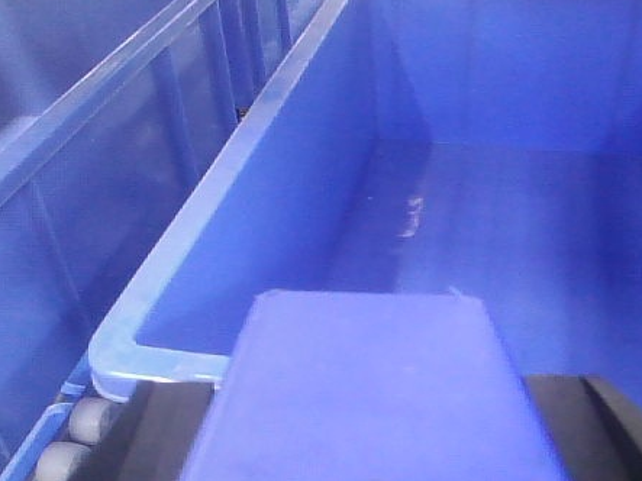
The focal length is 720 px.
depth at pixel column 463, row 145 ... 69.0cm
camera range to pixel column 3, row 16 ... 75.2cm
larger camera distance pixel column 449, row 3 or pixel column 309, row 74 ... pixel column 449, row 3
camera-to-pixel column 574, row 365 distance ... 47.1cm
